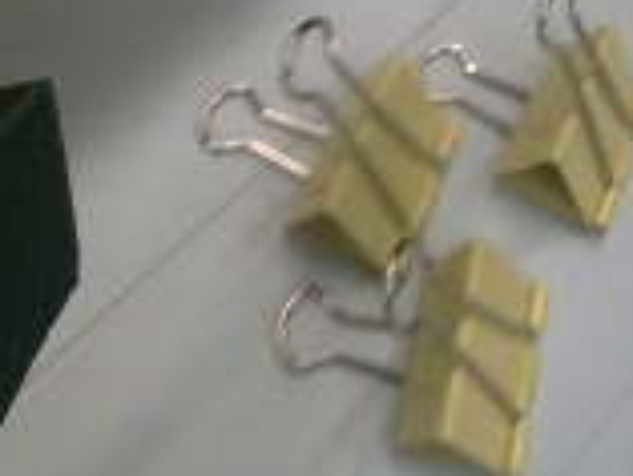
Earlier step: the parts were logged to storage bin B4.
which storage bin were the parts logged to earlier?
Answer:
They were logged to storage bin B4.
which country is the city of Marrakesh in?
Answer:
Morocco
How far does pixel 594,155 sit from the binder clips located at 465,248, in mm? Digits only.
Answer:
41
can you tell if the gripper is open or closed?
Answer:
Can't tell, only a dark shape that may be one finger shows at the left edge.
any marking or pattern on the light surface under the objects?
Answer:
Thin dark diagonal lines
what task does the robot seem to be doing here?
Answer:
It looks like it's getting ready to pick up yellow binder clips from a light surface.
